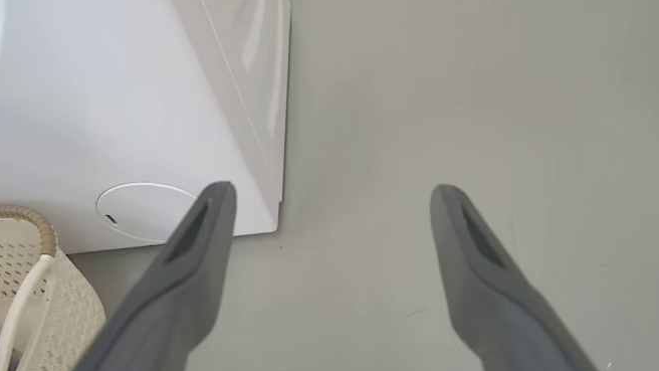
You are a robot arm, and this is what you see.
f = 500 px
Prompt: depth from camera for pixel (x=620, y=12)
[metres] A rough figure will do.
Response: 0.61 metres

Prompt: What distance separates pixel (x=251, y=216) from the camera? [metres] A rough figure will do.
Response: 0.47 metres

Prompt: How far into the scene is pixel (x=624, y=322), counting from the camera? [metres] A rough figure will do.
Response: 0.41 metres

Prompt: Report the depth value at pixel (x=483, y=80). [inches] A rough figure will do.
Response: 23 inches

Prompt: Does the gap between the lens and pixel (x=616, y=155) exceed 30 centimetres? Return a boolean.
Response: true

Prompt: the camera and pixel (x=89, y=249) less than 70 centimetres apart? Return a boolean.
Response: true

